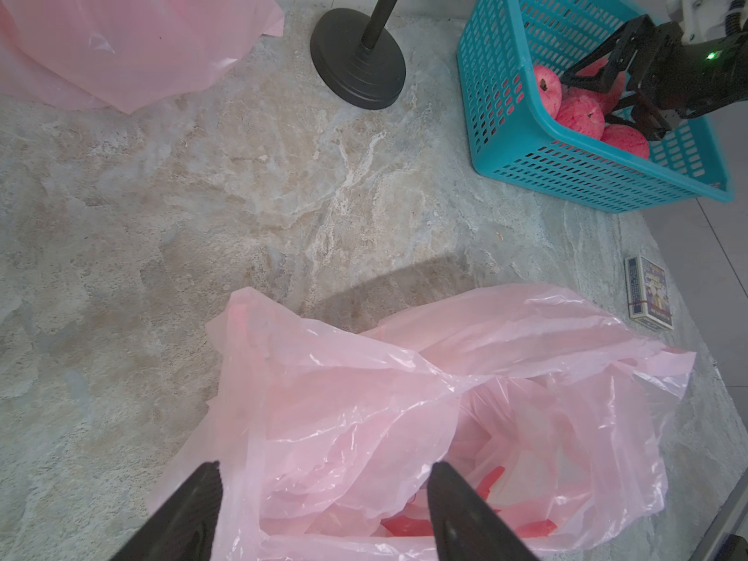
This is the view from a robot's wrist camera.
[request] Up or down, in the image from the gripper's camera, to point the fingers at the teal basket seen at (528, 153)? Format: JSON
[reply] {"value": "up"}
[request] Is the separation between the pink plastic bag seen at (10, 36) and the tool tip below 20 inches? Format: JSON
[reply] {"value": true}
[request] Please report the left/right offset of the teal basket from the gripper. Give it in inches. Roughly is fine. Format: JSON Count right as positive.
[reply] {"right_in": 8}
